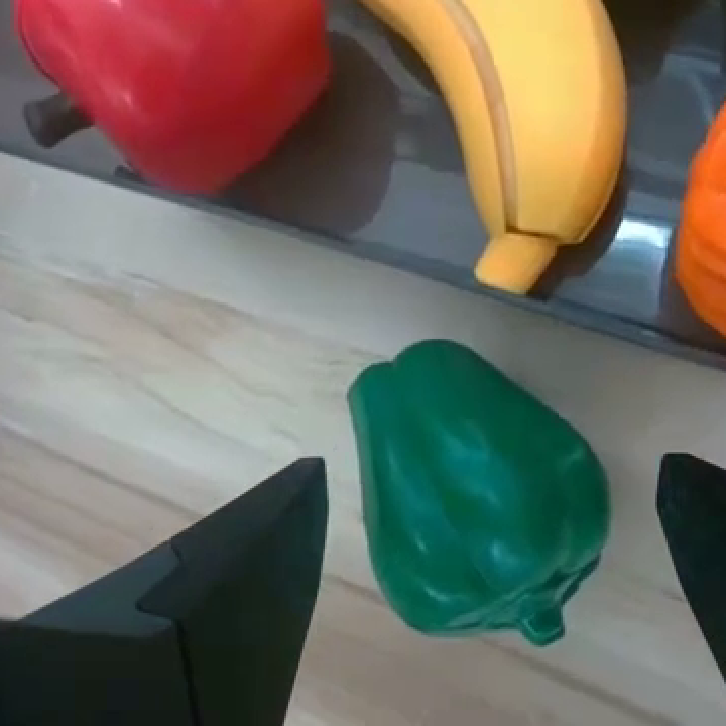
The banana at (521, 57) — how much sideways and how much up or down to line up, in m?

right: 0.005 m / up: 0.066 m

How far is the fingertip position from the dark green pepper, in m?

0.005 m

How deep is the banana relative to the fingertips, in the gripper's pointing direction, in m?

0.029 m

